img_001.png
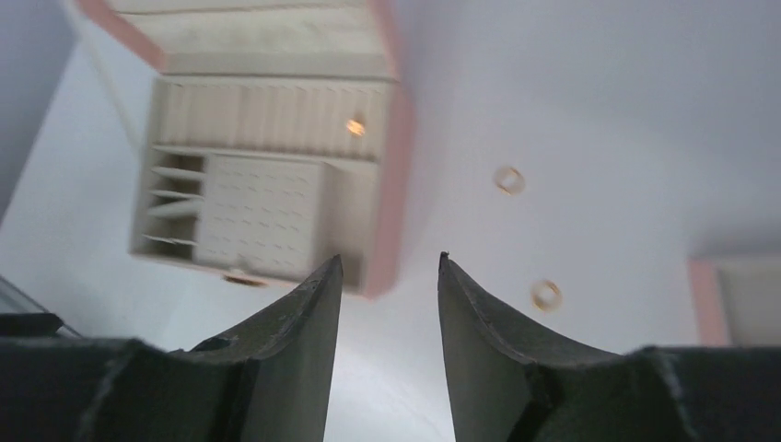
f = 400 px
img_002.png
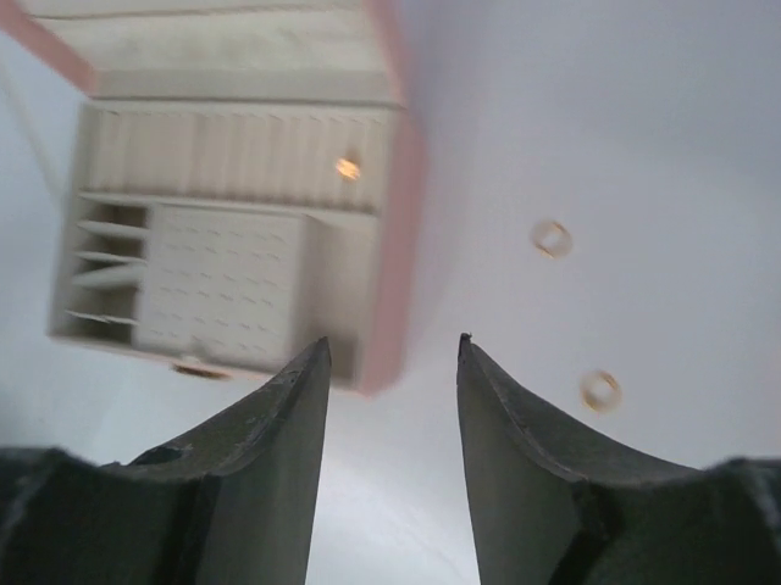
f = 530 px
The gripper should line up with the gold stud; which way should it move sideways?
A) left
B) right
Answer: B)
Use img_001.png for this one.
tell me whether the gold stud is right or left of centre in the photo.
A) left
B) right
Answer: B)
